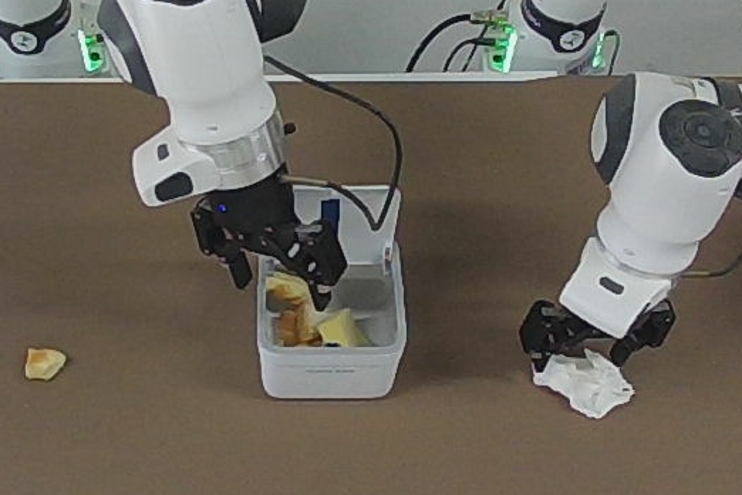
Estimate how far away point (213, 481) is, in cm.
89.8
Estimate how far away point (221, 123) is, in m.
0.675
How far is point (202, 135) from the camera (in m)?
0.683
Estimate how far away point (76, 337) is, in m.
0.993
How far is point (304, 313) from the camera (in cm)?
96.8
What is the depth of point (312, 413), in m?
0.944
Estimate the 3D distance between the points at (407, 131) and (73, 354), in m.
0.532
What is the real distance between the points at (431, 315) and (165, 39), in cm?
51.6
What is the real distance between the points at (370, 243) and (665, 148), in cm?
33.8
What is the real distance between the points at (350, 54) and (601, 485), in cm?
135.4
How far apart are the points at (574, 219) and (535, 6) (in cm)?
39.1
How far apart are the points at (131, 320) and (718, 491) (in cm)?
65.9
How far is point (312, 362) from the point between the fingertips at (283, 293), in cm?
7.8
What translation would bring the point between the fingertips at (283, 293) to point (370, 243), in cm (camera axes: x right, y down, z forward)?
9.1, -4.9, 7.4
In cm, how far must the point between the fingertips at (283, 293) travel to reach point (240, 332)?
15.8
